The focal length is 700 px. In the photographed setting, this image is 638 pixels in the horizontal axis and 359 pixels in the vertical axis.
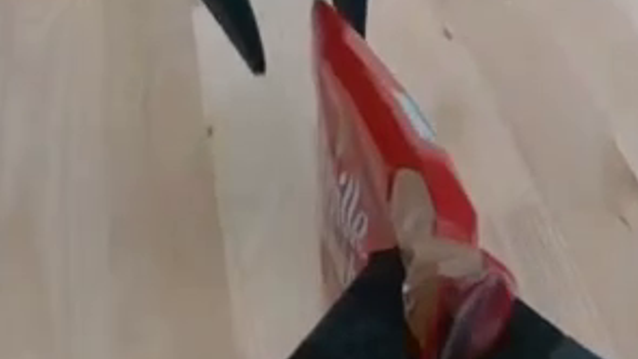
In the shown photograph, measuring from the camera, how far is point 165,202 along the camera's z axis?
30.7cm

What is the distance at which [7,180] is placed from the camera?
0.314 meters

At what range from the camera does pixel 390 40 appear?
0.368 m

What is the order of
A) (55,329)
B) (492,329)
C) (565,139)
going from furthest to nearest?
(565,139) → (55,329) → (492,329)

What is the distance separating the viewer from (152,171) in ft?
1.038

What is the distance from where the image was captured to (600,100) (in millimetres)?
341

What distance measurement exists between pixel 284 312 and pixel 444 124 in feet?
0.399

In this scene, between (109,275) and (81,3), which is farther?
(81,3)

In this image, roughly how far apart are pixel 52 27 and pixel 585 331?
30.2 cm

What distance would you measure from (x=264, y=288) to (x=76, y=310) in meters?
0.074

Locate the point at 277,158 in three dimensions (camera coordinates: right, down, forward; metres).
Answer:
(-0.019, -0.010, 0.320)

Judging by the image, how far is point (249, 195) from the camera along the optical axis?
1.014ft

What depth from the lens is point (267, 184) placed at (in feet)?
1.024

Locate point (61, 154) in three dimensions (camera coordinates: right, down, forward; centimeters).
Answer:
(-11.8, -1.2, 32.2)

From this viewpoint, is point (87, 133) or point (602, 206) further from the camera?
point (87, 133)

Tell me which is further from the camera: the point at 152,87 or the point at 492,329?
the point at 152,87

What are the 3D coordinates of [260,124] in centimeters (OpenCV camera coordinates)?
(-2.8, -2.6, 33.3)

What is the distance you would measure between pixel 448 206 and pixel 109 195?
0.241 meters

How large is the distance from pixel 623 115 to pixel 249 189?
184 millimetres

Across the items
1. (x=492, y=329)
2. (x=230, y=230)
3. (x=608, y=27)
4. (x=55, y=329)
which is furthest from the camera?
(x=608, y=27)

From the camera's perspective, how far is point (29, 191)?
12.20 inches

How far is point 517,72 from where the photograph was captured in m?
0.353

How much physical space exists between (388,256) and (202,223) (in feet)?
0.682
